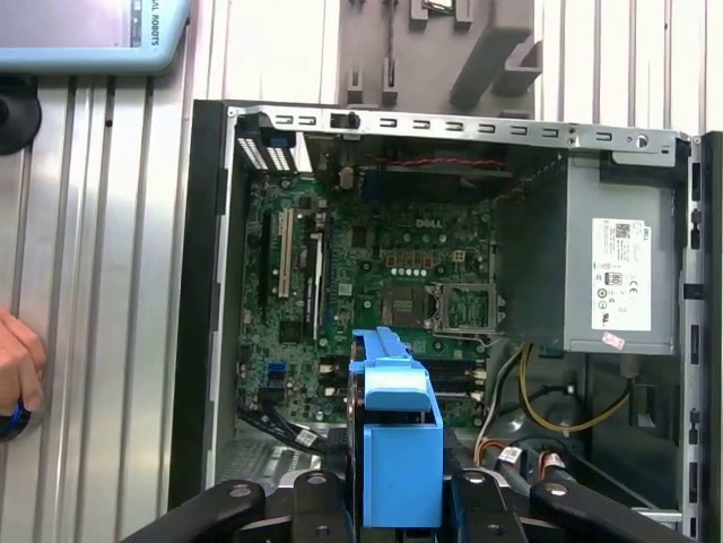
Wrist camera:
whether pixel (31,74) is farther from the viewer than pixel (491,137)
yes

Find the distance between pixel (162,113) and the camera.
The depth is 18.4 inches.

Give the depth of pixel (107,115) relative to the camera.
18.4 inches, roughly.

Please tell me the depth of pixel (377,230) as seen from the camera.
The camera is 17.6 inches from pixel (377,230).

